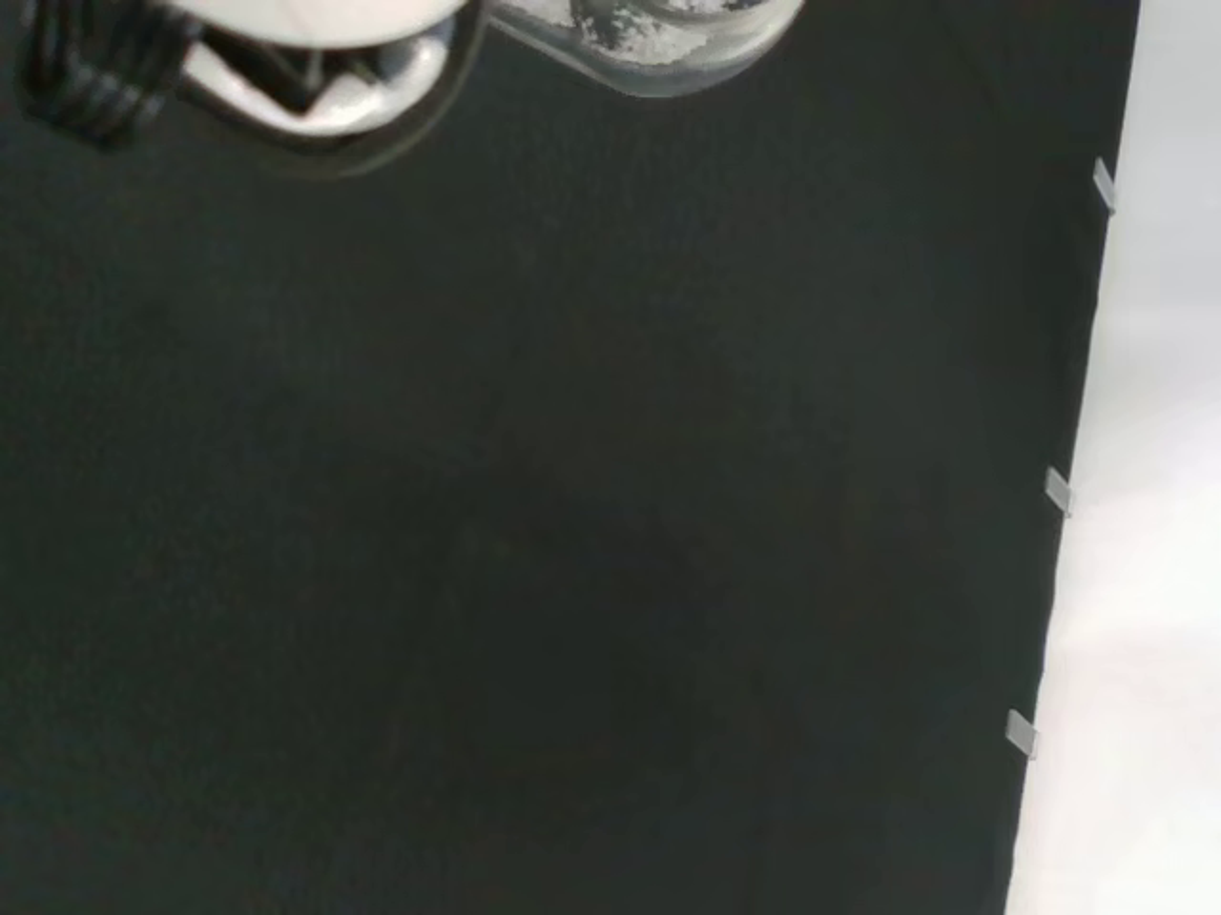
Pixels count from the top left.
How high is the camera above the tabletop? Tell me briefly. The camera is at 29.5 cm.
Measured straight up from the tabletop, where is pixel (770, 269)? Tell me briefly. Its height is 0.0 cm.
